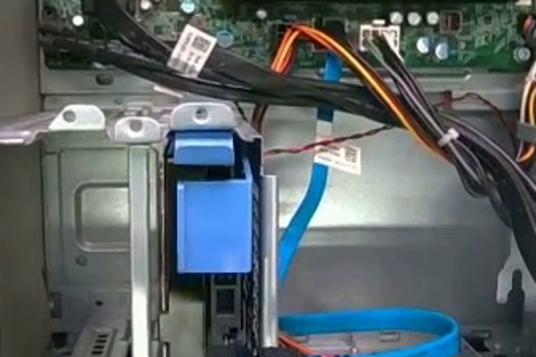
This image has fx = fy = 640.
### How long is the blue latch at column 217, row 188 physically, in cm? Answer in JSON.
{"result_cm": 4.0}

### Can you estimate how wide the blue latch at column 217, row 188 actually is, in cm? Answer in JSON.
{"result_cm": 2.2}

